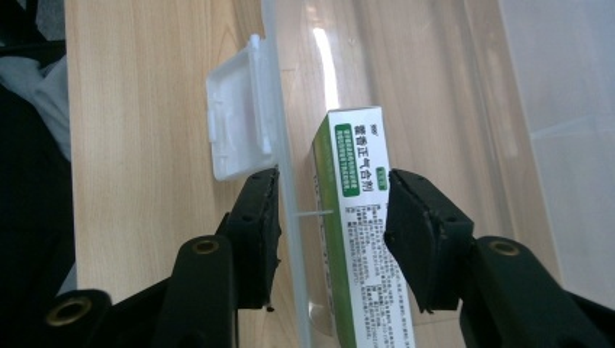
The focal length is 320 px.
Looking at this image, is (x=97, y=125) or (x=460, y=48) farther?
(x=460, y=48)

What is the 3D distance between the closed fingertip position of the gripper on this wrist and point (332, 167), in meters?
0.045

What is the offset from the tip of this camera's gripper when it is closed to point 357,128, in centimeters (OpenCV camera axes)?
(1.6, -2.9, 4.2)

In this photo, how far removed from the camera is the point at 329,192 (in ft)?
0.553

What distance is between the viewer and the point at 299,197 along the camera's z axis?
0.801ft

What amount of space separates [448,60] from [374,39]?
0.220ft

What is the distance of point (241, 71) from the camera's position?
18.1 centimetres

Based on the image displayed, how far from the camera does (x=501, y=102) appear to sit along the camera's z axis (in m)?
0.271

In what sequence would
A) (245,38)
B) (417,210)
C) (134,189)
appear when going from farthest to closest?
1. (245,38)
2. (134,189)
3. (417,210)

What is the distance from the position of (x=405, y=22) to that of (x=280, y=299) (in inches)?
9.93

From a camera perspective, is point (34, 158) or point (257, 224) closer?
point (257, 224)

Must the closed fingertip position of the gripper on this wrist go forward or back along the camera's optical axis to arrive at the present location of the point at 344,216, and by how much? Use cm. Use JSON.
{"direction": "forward", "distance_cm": 3.7}

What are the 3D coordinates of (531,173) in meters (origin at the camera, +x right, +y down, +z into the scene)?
(0.189, 0.000, 0.263)

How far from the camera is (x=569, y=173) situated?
0.873 feet

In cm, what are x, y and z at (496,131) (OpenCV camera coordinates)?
(16.1, -3.6, 26.6)

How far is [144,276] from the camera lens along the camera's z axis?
8.92 inches

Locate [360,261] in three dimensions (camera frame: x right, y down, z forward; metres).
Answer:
(0.025, 0.041, 0.146)

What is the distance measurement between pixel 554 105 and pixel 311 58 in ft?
0.713

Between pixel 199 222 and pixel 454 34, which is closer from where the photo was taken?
pixel 199 222

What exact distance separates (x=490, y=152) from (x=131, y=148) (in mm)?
289

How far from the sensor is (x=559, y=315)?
0.049 meters

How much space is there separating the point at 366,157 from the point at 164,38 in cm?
20.4

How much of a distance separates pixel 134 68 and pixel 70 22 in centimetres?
6.3

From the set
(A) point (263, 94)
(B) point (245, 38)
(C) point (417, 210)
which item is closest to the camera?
(C) point (417, 210)

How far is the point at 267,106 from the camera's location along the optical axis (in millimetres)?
152

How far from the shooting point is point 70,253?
298mm

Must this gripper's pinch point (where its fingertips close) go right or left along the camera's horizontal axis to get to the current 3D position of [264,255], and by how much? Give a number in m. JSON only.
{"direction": "left", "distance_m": 0.019}
